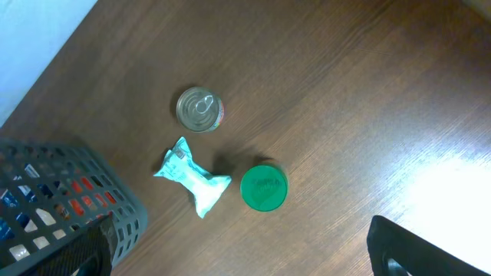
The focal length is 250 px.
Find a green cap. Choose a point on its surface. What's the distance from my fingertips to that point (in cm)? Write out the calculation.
Where the fingertips would meet: pixel (242, 228), depth ≈ 9.5 cm
Green cap: pixel (265, 181), depth ≈ 34.6 cm
Forward = object depth − fingertip depth = 34.6 − 9.5 = 25.1 cm
Right of the fingertips ≈ 3.0 cm
Down from the fingertips ≈ 2.6 cm
Straight-line distance = √(forward² + right² + down²) = √(25.1² + 3.0² + 2.6²) = 25.4 cm
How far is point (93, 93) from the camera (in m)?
0.492
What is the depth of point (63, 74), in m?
0.505
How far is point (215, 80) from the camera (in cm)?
44.3
